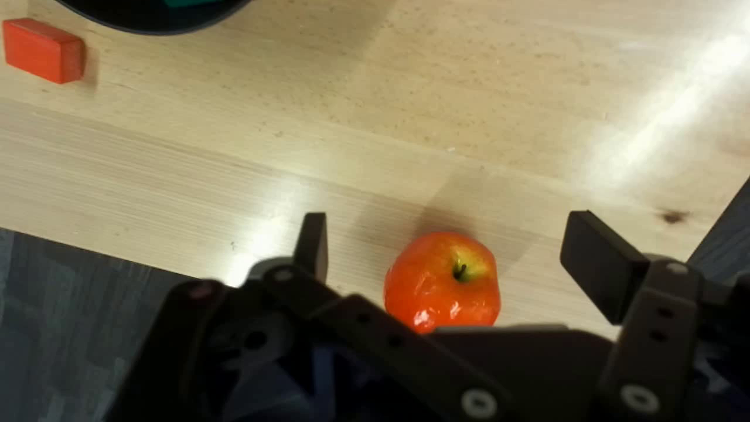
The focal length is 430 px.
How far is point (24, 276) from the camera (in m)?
1.721
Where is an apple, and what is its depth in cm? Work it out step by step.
Pixel: (442, 282)
Edges: (384, 288), (497, 274)
Span in the image = √((497 − 384)² + (288 − 274)²) = 114 px
Real span ≈ 7.3 cm
Distance = focal length × real span ÷ span in the image = 430 × 7.3 ÷ 114 = 27.5 cm
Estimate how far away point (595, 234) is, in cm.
14.0
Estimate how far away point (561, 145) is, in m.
0.274
